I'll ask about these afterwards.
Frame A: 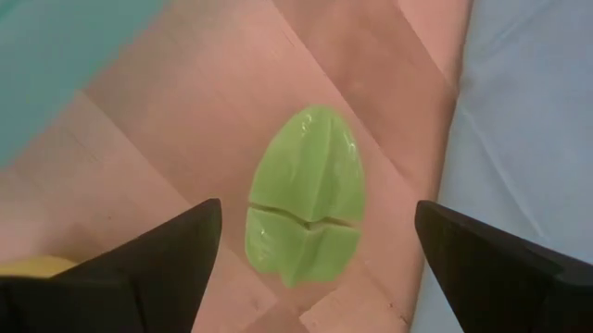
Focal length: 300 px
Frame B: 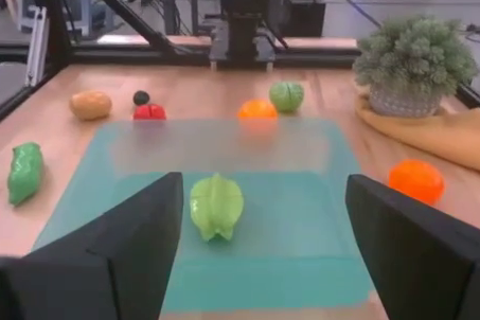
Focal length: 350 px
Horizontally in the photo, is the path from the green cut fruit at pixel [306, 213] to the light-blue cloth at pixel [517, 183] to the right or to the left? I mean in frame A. right
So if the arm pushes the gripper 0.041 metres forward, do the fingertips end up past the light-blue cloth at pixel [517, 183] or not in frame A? no
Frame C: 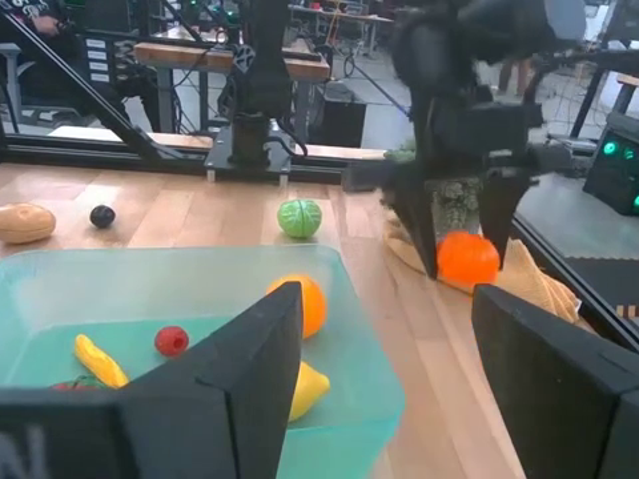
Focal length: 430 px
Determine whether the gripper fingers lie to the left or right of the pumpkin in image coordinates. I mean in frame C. left
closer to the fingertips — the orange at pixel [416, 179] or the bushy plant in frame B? the orange
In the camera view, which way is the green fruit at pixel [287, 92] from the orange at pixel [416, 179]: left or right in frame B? left
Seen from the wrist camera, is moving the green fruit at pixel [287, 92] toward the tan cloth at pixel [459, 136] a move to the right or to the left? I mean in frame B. right
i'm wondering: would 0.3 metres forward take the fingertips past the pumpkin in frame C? yes
